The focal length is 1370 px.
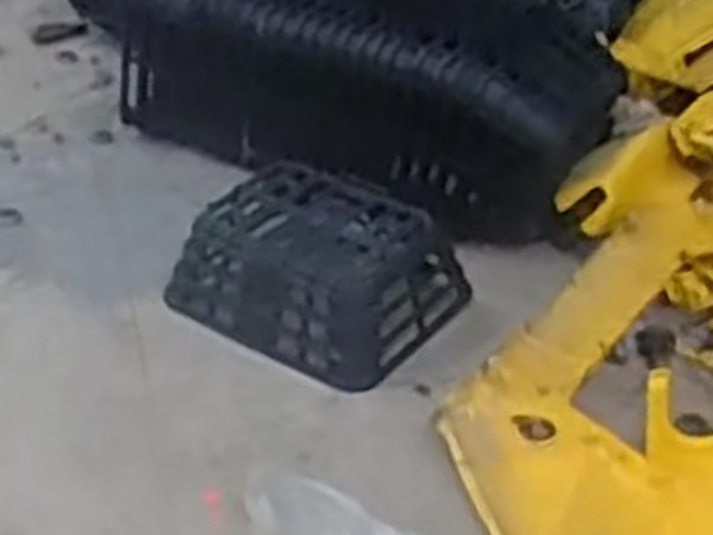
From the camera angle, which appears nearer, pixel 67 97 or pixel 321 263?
pixel 321 263

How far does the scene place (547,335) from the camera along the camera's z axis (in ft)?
5.107

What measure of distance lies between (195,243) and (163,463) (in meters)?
0.330

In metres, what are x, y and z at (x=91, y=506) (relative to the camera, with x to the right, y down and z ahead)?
(-0.259, 0.233, 1.350)

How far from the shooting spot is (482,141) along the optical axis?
1.695 meters

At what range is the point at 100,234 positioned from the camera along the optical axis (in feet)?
5.829

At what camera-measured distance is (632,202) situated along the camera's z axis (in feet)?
5.706

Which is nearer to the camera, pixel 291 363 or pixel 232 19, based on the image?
pixel 291 363

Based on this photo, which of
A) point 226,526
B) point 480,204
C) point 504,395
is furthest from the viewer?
point 480,204

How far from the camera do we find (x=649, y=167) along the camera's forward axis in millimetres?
1760

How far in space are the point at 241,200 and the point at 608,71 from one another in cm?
52.5

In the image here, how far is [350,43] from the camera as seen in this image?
1.755 metres

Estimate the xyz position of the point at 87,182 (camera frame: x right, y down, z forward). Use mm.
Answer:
(-372, -118, 1893)

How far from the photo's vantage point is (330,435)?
1.507 metres

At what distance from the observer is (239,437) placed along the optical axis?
1.449 meters

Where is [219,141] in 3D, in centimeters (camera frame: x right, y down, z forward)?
(-19.8, -18.2, 196.8)

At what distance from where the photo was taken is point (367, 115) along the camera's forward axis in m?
1.776

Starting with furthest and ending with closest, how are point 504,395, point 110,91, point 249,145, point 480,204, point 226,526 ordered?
point 110,91
point 249,145
point 480,204
point 504,395
point 226,526

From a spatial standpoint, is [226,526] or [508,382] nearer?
[226,526]

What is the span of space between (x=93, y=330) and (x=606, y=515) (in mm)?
624

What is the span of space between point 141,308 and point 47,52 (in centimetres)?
82.1

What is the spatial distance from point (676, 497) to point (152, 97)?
98.3 centimetres

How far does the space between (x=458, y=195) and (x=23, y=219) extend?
1.889 feet
